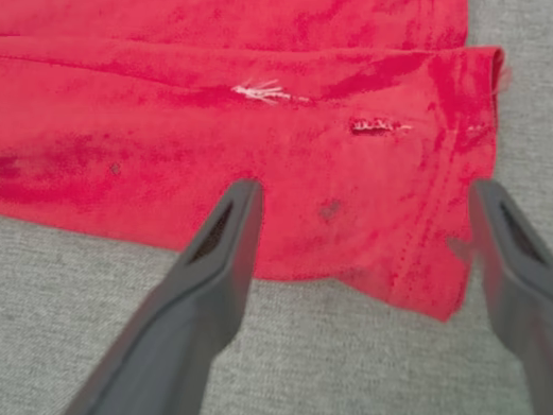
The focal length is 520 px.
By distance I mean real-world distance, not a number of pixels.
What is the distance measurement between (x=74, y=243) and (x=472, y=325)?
12.8 cm

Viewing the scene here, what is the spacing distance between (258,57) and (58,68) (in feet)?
0.236

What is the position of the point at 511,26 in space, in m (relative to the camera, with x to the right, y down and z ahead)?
(0.084, -0.066, 0.173)

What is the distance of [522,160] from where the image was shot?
15.8 centimetres

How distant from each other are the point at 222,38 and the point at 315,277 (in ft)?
0.308

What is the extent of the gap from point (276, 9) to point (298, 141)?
59 millimetres

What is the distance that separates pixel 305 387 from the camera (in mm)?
154

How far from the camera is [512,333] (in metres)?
0.081

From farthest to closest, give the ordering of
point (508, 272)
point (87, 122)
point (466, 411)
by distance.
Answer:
1. point (87, 122)
2. point (466, 411)
3. point (508, 272)

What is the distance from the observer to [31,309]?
179 millimetres

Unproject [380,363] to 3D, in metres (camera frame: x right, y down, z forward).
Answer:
(0.030, 0.045, 0.151)

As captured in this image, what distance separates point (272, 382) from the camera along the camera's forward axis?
15.7cm

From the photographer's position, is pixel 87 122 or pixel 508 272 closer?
pixel 508 272

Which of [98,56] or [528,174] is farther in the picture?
[98,56]

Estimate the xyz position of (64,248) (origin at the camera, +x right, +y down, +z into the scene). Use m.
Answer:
(-0.068, 0.013, 0.182)

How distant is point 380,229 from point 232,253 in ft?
0.247

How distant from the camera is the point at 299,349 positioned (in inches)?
6.18

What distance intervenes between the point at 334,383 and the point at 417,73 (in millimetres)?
100

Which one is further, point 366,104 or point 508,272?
point 366,104

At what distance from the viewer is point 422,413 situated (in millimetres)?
146

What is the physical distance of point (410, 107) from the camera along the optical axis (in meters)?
0.162

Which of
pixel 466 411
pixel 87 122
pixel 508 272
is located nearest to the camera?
pixel 508 272

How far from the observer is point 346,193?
0.158 metres
